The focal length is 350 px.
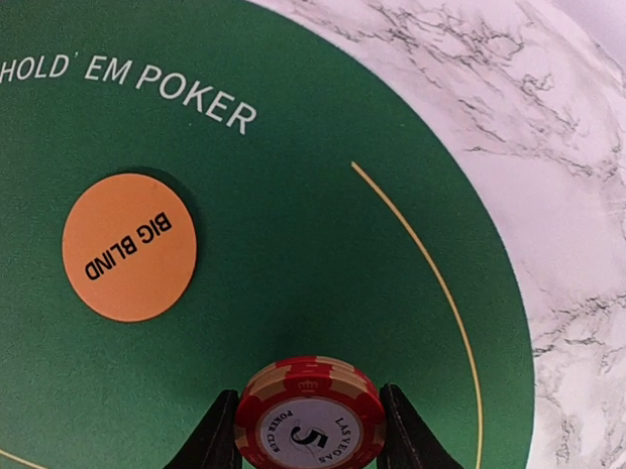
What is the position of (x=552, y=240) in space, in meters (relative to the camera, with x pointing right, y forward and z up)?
(0.120, 0.146, -0.003)

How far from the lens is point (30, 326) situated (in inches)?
3.75

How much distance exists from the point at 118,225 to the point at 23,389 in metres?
0.080

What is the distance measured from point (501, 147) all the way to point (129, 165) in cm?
15.4

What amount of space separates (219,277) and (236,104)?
0.060 meters

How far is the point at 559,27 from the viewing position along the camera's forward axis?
0.162 metres

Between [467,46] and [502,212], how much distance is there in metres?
0.082

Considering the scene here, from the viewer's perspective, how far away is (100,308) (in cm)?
10.0

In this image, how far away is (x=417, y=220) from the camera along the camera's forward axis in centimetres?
12.7

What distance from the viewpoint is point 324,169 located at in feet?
0.394

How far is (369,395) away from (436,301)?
6.1 cm

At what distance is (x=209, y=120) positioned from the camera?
0.113 meters

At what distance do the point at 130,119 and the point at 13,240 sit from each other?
0.064m

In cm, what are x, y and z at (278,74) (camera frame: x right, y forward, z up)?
(-1.3, 11.9, 5.9)

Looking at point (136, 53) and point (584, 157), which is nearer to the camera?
point (136, 53)

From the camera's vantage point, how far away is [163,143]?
0.109 metres

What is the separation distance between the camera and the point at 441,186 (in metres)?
0.130

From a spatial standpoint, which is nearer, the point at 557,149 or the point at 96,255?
the point at 96,255

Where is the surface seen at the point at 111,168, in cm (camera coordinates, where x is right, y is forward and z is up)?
(-7.0, 10.5, 2.3)

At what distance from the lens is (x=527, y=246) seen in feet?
0.464

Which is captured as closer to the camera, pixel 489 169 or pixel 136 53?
pixel 136 53
